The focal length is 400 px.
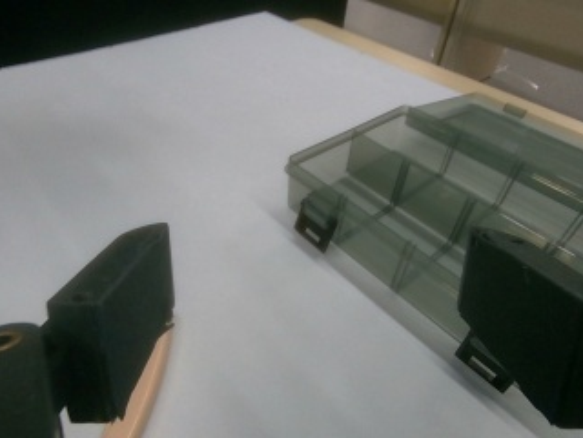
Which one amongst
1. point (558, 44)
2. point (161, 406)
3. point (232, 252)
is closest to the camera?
point (161, 406)

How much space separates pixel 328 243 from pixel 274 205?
0.194 ft

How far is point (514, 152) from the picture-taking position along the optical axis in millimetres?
339

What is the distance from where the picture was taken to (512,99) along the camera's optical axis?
0.46 metres

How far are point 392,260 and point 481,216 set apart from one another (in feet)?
0.22

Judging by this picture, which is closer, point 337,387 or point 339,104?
point 337,387

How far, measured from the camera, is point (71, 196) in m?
0.28

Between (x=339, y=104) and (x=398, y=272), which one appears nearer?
(x=398, y=272)

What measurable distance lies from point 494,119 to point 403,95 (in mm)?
94

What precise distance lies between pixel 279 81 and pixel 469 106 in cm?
19.7

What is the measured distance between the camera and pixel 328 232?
0.24 metres

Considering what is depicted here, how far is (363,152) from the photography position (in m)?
0.29

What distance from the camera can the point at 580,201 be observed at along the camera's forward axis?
0.840 ft

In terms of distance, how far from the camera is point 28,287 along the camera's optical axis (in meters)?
0.22

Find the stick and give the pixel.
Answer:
(139,389)

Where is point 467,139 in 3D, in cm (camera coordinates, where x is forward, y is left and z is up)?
(29.6, -13.0, 5.9)

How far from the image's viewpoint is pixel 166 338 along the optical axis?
7.86 inches

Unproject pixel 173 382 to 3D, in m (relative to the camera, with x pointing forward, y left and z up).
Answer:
(0.186, 0.056, -0.078)
